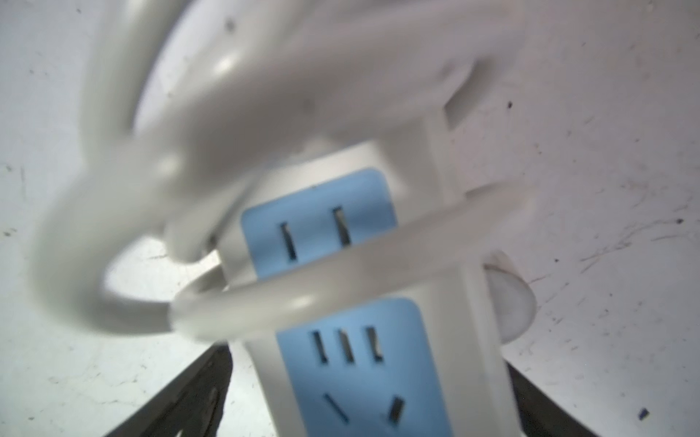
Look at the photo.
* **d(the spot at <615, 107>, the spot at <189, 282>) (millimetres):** 192
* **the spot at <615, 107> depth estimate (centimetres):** 10
